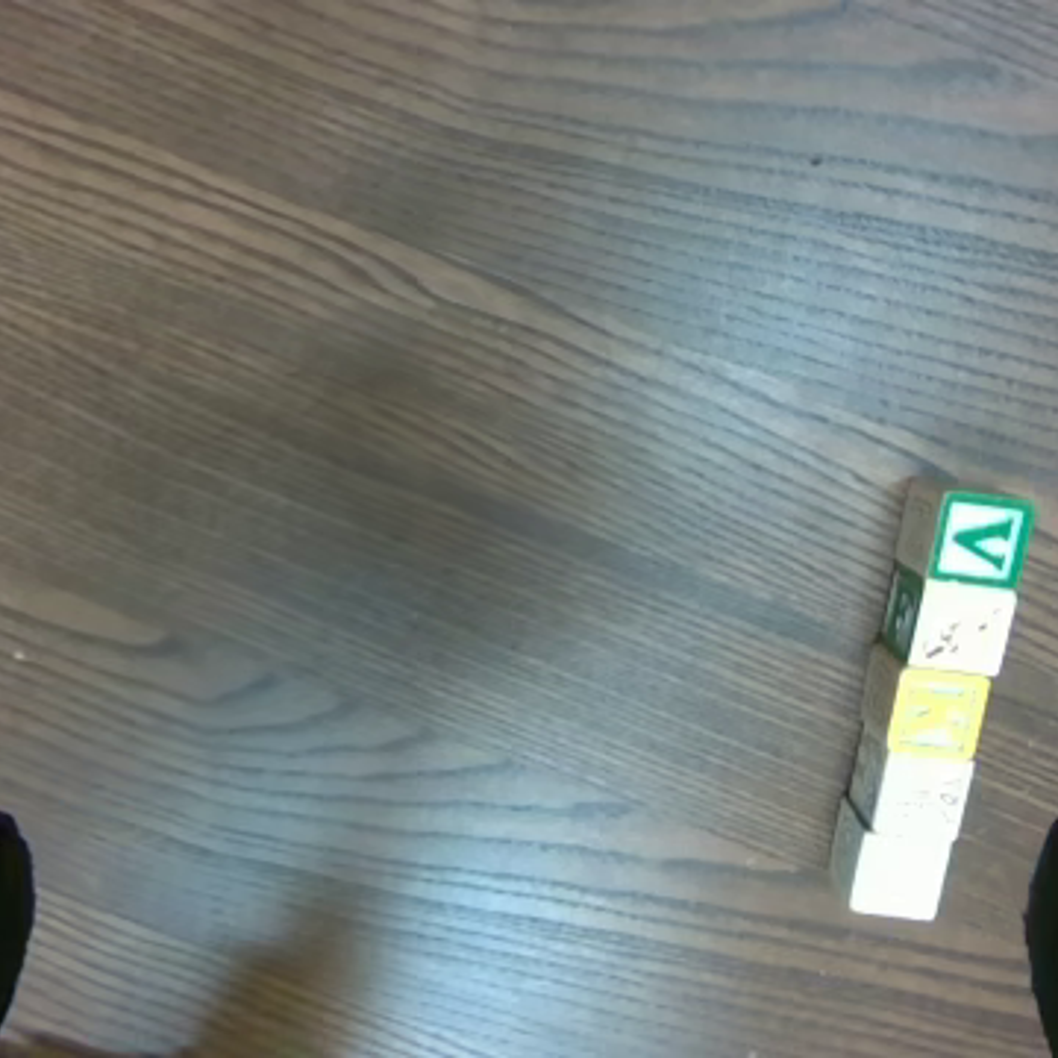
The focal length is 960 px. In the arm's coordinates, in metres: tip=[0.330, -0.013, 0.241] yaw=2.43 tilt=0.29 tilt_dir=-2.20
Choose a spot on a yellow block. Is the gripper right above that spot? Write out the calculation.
Yellow block: at (927, 703)
Spot straight below the gripper: (528, 509)
Error right in the picture ≈ 0.135 m
Error up in the picture ≈ -0.058 m
Picture right, in the arm's axes = (cos(yaw), sin(yaw)) = (cos(2.43), sin(2.43)) = (-0.757, 0.653)
Picture up, in the arm's axes = (-sin(yaw), cos(yaw)) = (-0.653, -0.757)
Move = error right * picture right + error up * picture up = 0.135 * (-0.757, 0.653) + (-0.058) * (-0.653, -0.757) = (-0.064, 0.132) m
New position = tip + move = (0.330, -0.013) + (-0.064, 0.132) = (0.266, 0.119) m
Distance to move = sqrt((-0.064)^2 + 0.132^2) = 0.147 m
Lined up (within 0.02 m)? 0.147 >= 0.02, so no
